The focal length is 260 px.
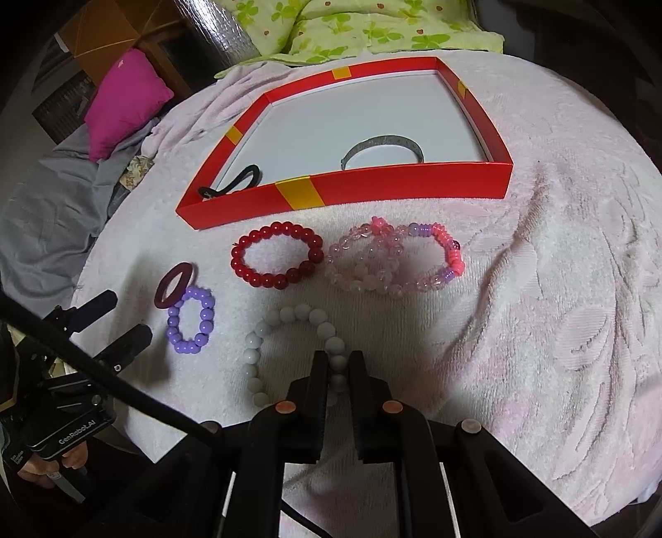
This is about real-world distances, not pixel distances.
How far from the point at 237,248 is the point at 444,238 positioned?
0.139 m

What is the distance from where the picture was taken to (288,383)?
0.130 meters

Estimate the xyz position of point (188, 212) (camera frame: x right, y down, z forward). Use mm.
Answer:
(-129, -70, 189)

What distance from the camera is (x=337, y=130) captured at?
206mm

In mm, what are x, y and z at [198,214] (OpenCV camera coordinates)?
(-119, -67, 191)

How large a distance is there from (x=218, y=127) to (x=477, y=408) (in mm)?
618

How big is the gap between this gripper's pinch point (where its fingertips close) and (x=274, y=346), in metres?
0.038

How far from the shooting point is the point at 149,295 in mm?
210

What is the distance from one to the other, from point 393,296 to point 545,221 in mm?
112

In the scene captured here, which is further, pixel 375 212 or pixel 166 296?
pixel 166 296

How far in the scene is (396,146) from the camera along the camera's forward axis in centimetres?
17.3

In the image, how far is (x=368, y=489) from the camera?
95 mm

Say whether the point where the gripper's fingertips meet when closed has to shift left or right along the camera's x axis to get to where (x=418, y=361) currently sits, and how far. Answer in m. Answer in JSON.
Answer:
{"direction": "right", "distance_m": 0.038}

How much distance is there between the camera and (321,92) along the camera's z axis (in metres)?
0.272

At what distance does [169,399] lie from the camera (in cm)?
15.4

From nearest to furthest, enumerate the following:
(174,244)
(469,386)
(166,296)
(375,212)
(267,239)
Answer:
(469,386) < (375,212) < (267,239) < (166,296) < (174,244)

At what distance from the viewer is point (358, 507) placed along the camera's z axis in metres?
0.092

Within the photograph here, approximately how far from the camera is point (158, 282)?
212 mm

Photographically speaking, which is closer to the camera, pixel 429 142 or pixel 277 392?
pixel 277 392

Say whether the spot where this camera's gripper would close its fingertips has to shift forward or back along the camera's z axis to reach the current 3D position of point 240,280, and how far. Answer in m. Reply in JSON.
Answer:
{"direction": "forward", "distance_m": 0.040}

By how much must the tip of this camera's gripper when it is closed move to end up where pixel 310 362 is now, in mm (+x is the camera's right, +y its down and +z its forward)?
(-15, 1, 2)

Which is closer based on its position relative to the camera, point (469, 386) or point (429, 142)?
point (469, 386)

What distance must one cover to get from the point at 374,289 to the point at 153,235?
0.299m

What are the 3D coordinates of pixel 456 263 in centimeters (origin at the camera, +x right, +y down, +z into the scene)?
(6.2, -1.4, 11.9)

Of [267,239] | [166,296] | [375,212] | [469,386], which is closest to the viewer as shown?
[469,386]

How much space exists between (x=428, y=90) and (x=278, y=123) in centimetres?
18.8

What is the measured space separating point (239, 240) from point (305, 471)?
15.9cm
